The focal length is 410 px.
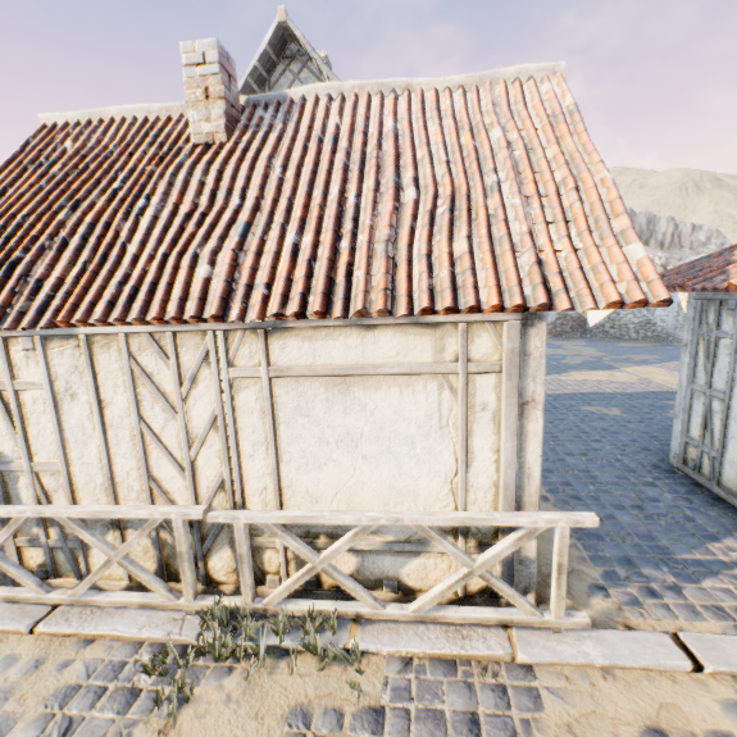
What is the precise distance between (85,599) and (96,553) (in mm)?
462

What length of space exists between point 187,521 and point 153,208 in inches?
137

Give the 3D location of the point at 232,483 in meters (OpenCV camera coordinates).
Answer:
(-1.36, 1.16, 4.09)

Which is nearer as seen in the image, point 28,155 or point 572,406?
point 28,155

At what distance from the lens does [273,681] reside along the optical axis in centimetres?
335

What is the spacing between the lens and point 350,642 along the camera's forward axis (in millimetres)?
3621

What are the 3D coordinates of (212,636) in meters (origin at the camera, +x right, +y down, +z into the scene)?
(-1.45, 2.50, 3.77)

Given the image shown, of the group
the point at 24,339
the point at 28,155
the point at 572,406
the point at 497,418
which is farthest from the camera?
the point at 572,406

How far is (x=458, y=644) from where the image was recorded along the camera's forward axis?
11.6ft

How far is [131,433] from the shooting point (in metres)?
4.15

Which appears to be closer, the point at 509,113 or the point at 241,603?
the point at 241,603

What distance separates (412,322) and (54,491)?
13.7 ft

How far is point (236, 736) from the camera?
115 inches

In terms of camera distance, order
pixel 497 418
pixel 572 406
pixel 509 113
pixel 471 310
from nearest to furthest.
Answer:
pixel 471 310 < pixel 497 418 < pixel 509 113 < pixel 572 406

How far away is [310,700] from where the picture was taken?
3.17 m

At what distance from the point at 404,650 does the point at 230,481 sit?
87.8 inches

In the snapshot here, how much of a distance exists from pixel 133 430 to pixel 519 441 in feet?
12.4

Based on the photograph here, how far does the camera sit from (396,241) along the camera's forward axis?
4.04 metres

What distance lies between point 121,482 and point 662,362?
19.1m

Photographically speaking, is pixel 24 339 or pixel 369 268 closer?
pixel 369 268

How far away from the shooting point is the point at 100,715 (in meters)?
3.14

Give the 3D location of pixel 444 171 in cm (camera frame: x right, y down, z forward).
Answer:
(83, -216, 456)

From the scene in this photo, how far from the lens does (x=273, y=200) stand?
15.2ft
